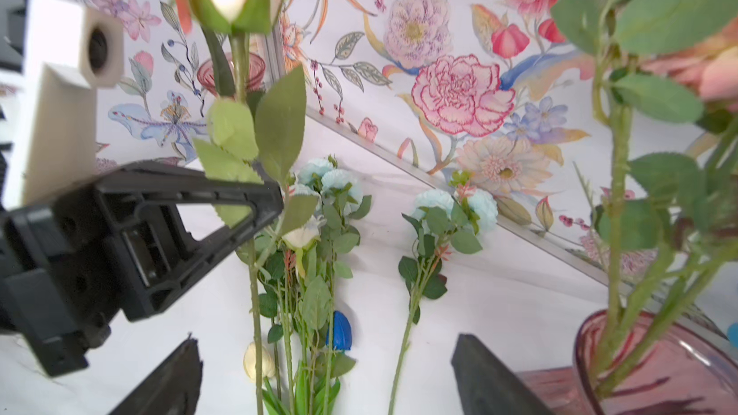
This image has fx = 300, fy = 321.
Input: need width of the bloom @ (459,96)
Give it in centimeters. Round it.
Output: Just about 13 centimetres.
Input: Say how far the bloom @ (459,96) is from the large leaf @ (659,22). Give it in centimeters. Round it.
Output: It's about 36 centimetres.
